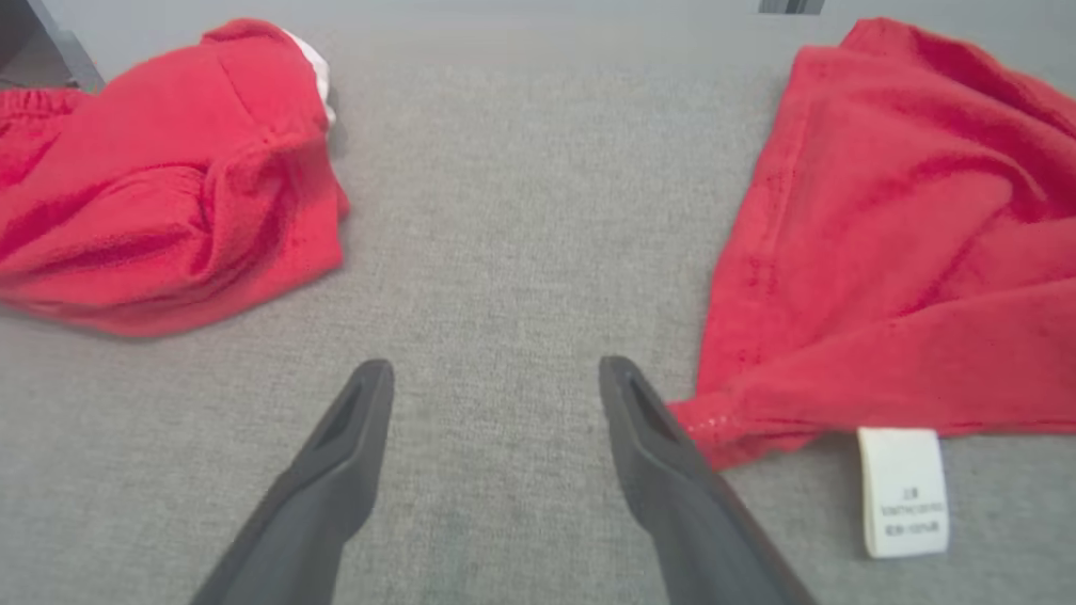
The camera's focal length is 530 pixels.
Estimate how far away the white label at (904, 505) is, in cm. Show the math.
Physical size ≈ 3.0 cm
Edges: (900, 429), (908, 554)
Size in the image = sqrt((908 - 900)^2 + (554 - 429)^2) = 125 px
Depth = focal length * physical size / size in the image = 530 * 3.0 / 125 = 12.7 cm
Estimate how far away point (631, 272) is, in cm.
18.4
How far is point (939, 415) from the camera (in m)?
0.136
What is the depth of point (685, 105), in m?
0.253
